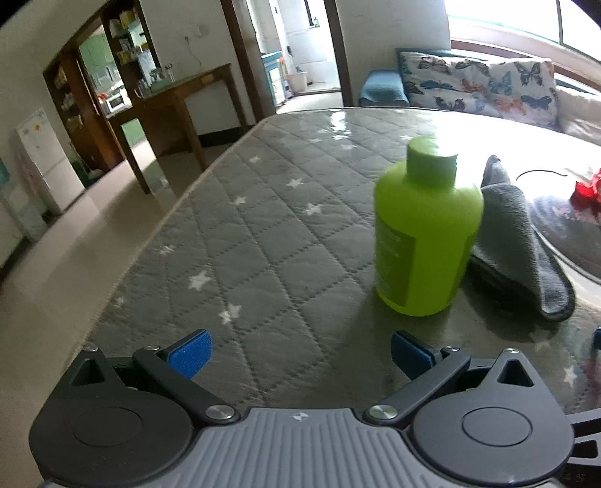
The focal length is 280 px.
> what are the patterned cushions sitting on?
The patterned cushions are on the sofa under the window.
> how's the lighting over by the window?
Very bright, overexposed
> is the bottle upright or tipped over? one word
Upright
> how about the grey star-quilted table @ (262, 233), is it farther than 10cm from the camera
Yes.
> Is distance camera to the crumpled grey cloth @ (518, 244) smaller than 30cm?
Yes.
> Is distance camera to the lime-green capped bottle @ (426, 233) smaller than 8cm?
No.
